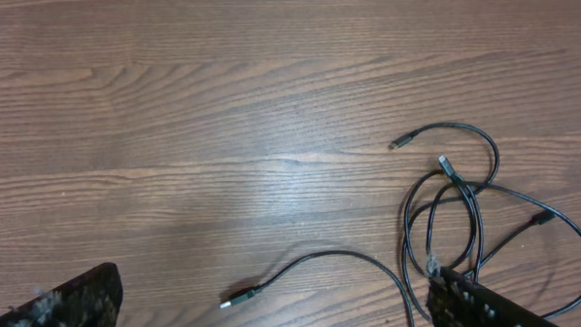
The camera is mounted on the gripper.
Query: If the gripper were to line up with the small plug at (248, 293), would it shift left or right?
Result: Left, I think.
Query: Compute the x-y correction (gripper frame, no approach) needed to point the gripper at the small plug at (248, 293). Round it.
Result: It's 3 cm left and 21 cm down.
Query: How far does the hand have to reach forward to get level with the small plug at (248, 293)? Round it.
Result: 18 cm forward.
